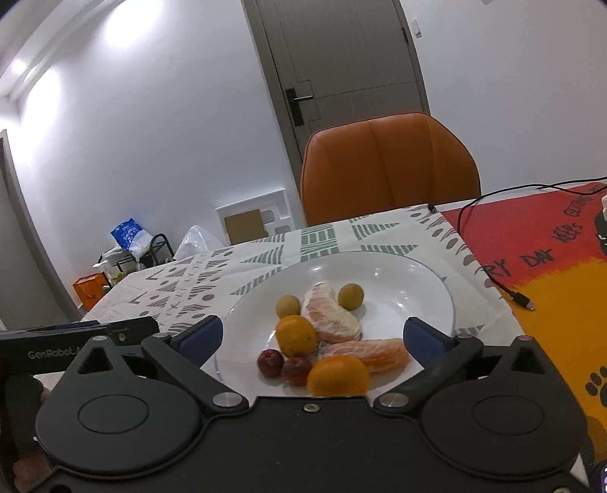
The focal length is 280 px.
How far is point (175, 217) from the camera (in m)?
1.759
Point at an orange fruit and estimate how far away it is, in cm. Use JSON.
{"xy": [336, 375], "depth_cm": 17.0}
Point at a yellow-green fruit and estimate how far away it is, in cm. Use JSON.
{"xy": [351, 297], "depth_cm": 26.6}
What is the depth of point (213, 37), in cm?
124.4
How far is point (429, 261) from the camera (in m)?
0.315
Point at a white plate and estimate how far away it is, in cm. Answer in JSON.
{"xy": [401, 288], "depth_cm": 26.0}
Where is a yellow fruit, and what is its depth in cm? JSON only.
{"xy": [296, 334], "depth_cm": 22.2}
